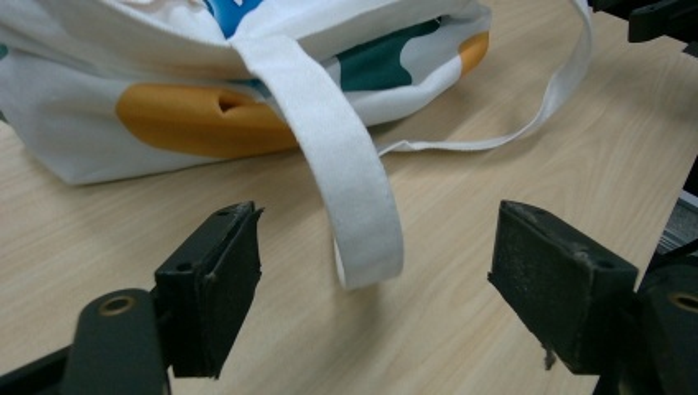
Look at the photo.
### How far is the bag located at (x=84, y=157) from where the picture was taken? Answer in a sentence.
The camera sees the bag located at (x=84, y=157) at a depth of 17.8cm.

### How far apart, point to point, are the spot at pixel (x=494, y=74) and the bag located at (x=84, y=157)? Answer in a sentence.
A straight line from the spot at pixel (x=494, y=74) to the bag located at (x=84, y=157) would be 32.4cm long.

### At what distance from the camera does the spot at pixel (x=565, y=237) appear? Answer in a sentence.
Relative to the camera, the spot at pixel (x=565, y=237) sits at a depth of 7.6cm.

